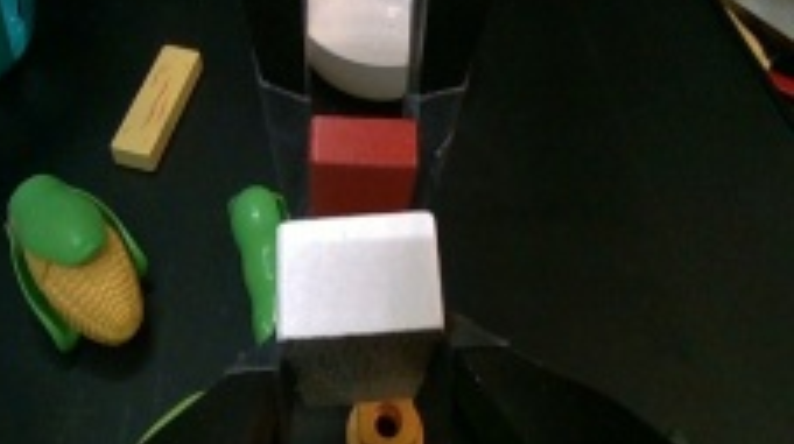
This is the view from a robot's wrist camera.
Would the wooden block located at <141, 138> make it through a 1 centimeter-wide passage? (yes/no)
No
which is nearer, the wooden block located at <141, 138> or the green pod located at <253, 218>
green pod
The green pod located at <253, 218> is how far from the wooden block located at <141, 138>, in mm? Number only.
93
